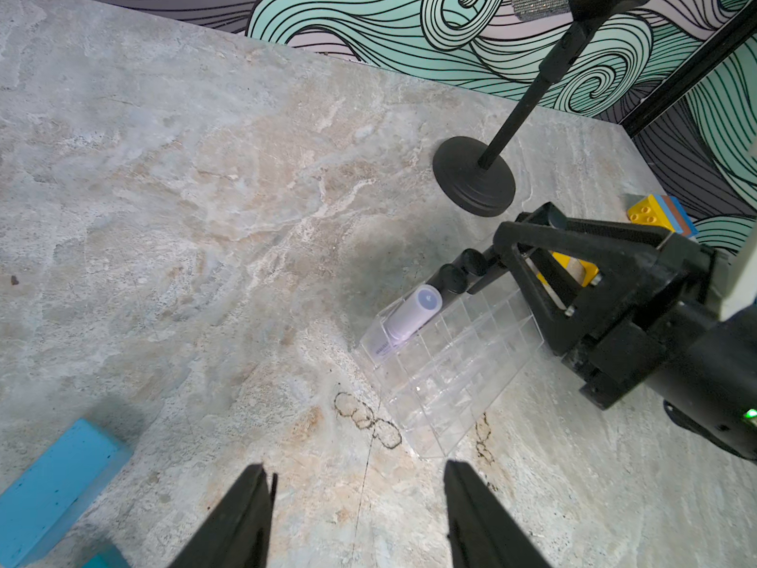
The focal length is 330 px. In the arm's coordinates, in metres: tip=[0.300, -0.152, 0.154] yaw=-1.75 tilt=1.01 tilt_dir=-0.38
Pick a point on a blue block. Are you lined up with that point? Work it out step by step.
Blue block: pixel (50, 493)
Spot straight below the gripper: (293, 485)
Error right in the image: about -0.123 m
Error up in the image: about -0.003 m
Image right, in the arm's axes = (cos(yaw), sin(yaw)) = (cos(-1.75), sin(-1.75)) = (-0.178, -0.984)
Image up, in the arm's axes = (-sin(yaw), cos(yaw)) = (0.984, -0.178)
Move = error right * image right + error up * image up = -0.123 * (-0.178, -0.984) + (-0.003) * (0.984, -0.178) = (0.019, 0.122) m
Target = tip + move = (0.300, -0.152) + (0.019, 0.122) = (0.319, -0.030) m
Length of the move = sqrt(0.019^2 + 0.122^2) = 0.123 m
Lined up (within 0.02 m)? 0.123 >= 0.02, so no
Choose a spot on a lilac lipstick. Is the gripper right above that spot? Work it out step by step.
Lilac lipstick: pixel (412, 314)
Spot straight below the gripper: (293, 485)
Error right in the image: about 0.048 m
Error up in the image: about 0.080 m
Image right, in the arm's axes = (cos(yaw), sin(yaw)) = (cos(-1.75), sin(-1.75)) = (-0.178, -0.984)
Image up, in the arm's axes = (-sin(yaw), cos(yaw)) = (0.984, -0.178)
Move = error right * image right + error up * image up = 0.048 * (-0.178, -0.984) + 0.080 * (0.984, -0.178) = (0.070, -0.061) m
Target = tip + move = (0.300, -0.152) + (0.070, -0.061) = (0.370, -0.213) m
Length of the move = sqrt(0.070^2 + (-0.061)^2) = 0.093 m
Lined up (within 0.02 m)? 0.093 >= 0.02, so no
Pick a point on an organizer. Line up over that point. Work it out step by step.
Organizer: pixel (453, 380)
Spot straight below the gripper: (293, 485)
Error right in the image: about 0.133 m
Error up in the image: about 0.076 m
Image right, in the arm's axes = (cos(yaw), sin(yaw)) = (cos(-1.75), sin(-1.75)) = (-0.178, -0.984)
Image up, in the arm's axes = (-sin(yaw), cos(yaw)) = (0.984, -0.178)
Move = error right * image right + error up * image up = 0.133 * (-0.178, -0.984) + 0.076 * (0.984, -0.178) = (0.051, -0.144) m
Target = tip + move = (0.300, -0.152) + (0.051, -0.144) = (0.351, -0.296) m
Length of the move = sqrt(0.051^2 + (-0.144)^2) = 0.153 m
Lined up to begin with (within 0.02 m)? 0.153 >= 0.02, so no
